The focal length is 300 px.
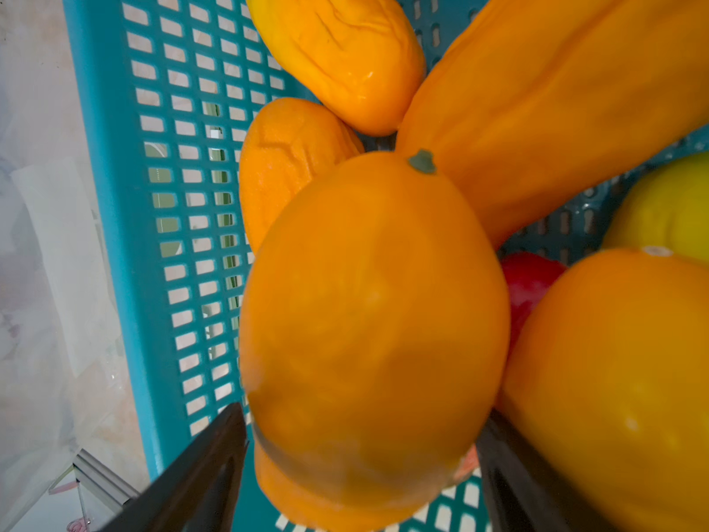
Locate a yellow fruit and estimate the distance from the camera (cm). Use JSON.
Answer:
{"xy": [704, 217], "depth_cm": 8.1}

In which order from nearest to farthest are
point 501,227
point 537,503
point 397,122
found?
point 537,503, point 501,227, point 397,122

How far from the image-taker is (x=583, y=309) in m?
0.066

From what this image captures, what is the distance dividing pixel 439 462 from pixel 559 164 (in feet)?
0.283

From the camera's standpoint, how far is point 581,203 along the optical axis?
0.128 meters

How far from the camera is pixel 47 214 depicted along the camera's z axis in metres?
0.435

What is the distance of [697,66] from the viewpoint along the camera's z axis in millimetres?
68

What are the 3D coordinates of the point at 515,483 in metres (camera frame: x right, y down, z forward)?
(0.039, 0.048, 0.072)

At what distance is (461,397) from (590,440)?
0.082 feet

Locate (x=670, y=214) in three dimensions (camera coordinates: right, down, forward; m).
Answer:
(0.096, -0.015, 0.086)

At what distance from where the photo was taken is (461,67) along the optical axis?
90mm

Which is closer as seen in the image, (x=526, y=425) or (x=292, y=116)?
(x=526, y=425)

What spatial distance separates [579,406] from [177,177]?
0.171 meters

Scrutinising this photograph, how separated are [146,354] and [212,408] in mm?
43

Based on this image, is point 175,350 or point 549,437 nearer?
point 549,437

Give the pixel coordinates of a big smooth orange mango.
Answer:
(372,322)

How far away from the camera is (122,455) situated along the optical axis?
17.58 inches

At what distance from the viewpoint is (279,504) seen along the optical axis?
0.330 ft

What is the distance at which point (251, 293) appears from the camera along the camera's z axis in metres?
0.079
